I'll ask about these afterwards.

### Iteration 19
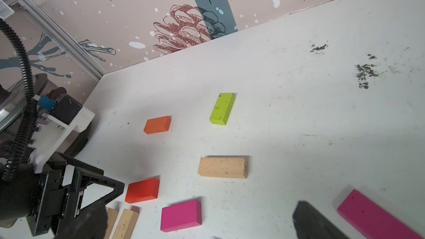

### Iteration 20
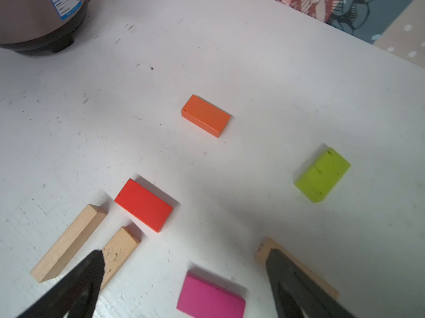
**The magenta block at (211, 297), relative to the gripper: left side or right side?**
Compared with the jaws, the magenta block at (211, 297) is off to the right.

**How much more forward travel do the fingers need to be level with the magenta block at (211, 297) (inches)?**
Ignoring sideways offset, the magenta block at (211, 297) is ahead of the fingertips along the approach axis by 1.3 inches.

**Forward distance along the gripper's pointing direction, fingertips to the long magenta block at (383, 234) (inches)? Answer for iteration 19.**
The along-axis distance from the fingertips to the long magenta block at (383, 234) works out to 1.8 inches.

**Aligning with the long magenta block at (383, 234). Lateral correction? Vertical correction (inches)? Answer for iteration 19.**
For the TCP to aim directly at the long magenta block at (383, 234), the required in-plane correction is 6.6 inches right and 3.7 inches down.

